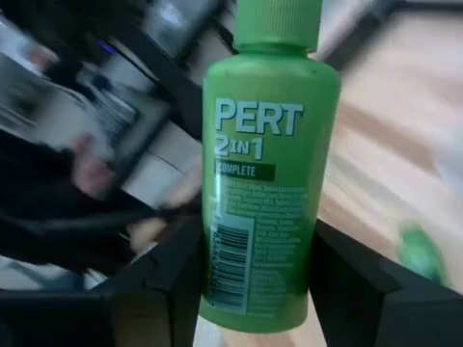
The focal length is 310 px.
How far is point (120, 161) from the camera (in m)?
0.909
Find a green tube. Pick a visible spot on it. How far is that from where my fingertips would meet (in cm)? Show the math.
Where the fingertips would meet: at (254, 228), depth ≈ 10.9 cm
Green tube: at (272, 90), depth ≈ 7.6 cm
Ahead = object depth - fingertip depth = 7.6 - 10.9 = -3.3 cm
Right of the fingertips ≈ 0.1 cm
Down from the fingertips ≈ -3.9 cm
Distance = sqrt(ahead^2 + right^2 + down^2) = sqrt((-3.3)^2 + 0.1^2 + (-3.9)^2) = 5.1 cm
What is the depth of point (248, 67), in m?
0.077
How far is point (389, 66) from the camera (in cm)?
50.9
